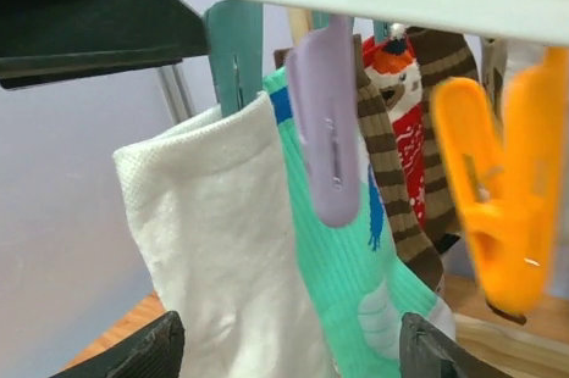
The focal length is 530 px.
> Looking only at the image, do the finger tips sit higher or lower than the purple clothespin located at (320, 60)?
lower
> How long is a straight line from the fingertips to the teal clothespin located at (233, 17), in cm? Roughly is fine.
11
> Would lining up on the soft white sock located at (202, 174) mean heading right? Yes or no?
no
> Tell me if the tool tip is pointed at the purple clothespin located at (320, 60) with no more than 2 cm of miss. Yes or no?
no
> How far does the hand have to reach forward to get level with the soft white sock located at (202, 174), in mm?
76
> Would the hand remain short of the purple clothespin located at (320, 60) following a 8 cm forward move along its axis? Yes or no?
no
